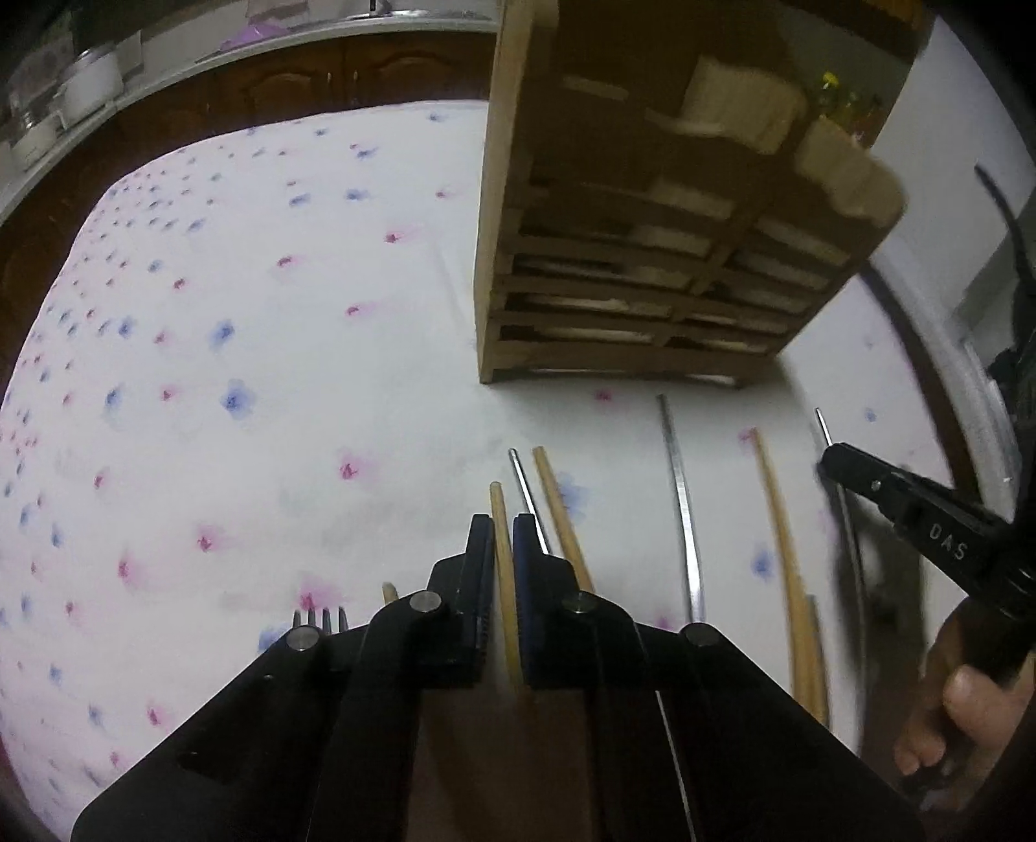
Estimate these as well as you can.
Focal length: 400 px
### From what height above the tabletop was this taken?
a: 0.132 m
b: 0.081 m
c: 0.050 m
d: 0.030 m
a

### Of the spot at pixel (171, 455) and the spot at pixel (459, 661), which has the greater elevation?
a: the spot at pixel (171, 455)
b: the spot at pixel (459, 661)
b

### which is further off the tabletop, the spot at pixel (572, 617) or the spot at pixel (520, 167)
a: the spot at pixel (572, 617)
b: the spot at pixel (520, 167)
b

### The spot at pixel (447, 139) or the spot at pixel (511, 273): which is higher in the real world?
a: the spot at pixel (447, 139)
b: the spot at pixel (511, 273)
b

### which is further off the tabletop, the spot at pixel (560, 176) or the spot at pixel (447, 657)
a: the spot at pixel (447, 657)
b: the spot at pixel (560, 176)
b

